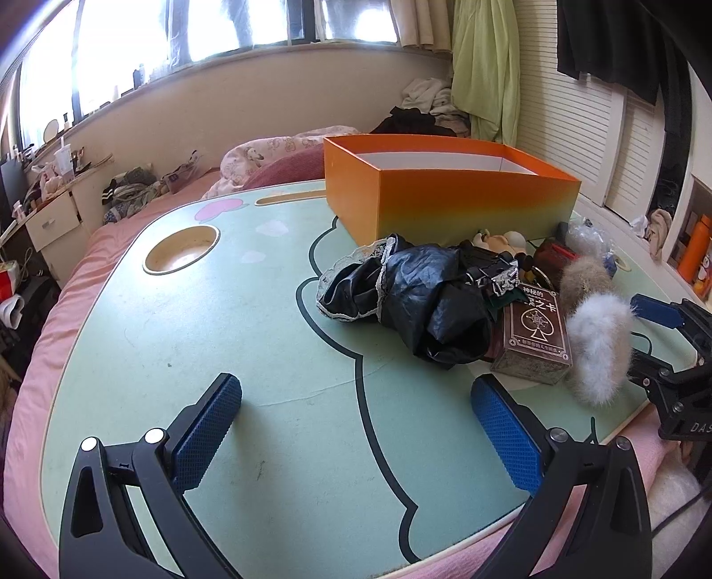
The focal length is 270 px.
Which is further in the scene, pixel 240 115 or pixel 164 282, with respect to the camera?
pixel 240 115

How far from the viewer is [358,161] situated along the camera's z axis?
0.509ft

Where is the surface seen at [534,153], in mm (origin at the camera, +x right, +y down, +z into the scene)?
(728, -586, 792)

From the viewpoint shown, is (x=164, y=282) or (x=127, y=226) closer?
(x=164, y=282)

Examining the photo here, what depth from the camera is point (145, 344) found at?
0.423 ft

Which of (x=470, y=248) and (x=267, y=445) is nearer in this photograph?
(x=267, y=445)

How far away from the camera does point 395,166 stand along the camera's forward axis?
0.838ft

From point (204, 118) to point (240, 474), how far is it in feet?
4.42

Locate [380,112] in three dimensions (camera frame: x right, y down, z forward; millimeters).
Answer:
(139, -920, 1103)

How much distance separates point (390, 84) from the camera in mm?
1014

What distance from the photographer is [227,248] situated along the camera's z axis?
7.96 inches

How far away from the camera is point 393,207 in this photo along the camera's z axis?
5.87 inches

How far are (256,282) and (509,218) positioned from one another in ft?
0.63

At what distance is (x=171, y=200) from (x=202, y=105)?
46.9 centimetres

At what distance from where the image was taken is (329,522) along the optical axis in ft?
0.24

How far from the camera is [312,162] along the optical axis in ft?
1.08

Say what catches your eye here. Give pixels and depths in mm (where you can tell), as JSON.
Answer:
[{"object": "tan fur puff", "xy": [582, 279], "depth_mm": 116}, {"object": "brown card box", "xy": [531, 332], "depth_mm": 111}, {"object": "white fur puff", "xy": [598, 347]}]

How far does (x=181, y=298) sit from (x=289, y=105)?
1.22 metres
